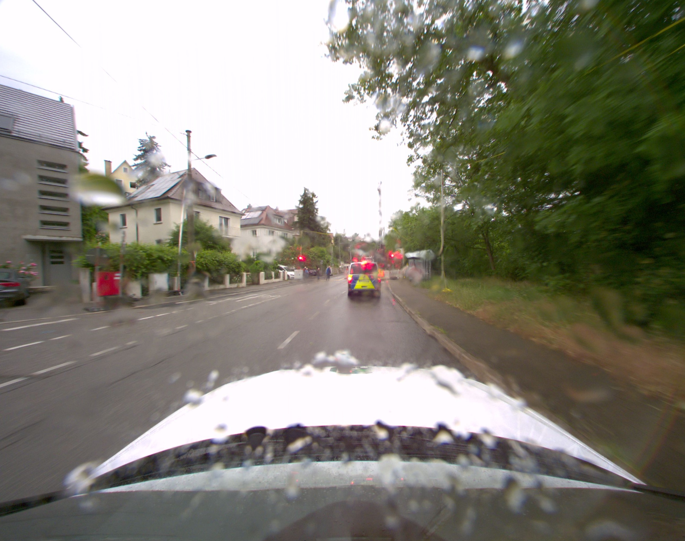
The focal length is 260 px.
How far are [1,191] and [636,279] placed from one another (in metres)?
24.5

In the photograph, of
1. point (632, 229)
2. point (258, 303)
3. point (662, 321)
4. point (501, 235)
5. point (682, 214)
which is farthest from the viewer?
point (258, 303)

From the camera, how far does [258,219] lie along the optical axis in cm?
4284

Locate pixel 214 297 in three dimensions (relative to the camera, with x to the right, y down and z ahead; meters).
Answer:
(-6.79, 1.46, 13.13)

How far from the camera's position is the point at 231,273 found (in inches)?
779

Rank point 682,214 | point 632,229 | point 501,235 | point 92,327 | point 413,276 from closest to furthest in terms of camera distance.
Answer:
point 682,214, point 632,229, point 92,327, point 501,235, point 413,276

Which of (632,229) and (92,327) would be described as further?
(92,327)

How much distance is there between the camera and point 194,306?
1026 centimetres

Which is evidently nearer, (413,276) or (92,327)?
(92,327)

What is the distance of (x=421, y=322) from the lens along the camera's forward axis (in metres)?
6.73

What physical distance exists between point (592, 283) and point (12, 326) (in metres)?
13.9

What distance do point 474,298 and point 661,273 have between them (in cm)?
618

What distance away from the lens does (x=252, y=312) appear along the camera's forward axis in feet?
28.8

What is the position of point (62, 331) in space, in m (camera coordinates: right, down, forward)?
(-6.70, 1.45, 6.03)

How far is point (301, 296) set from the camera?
13.8 metres

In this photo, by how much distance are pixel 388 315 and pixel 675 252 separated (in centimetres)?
600

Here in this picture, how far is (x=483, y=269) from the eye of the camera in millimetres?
20233

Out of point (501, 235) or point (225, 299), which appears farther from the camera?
point (225, 299)

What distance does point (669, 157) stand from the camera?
258cm

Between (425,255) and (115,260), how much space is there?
19.5 metres

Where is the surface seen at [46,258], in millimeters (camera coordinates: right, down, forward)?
(-16969, -594, 14470)

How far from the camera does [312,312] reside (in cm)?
889

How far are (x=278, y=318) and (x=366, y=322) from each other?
8.80 feet
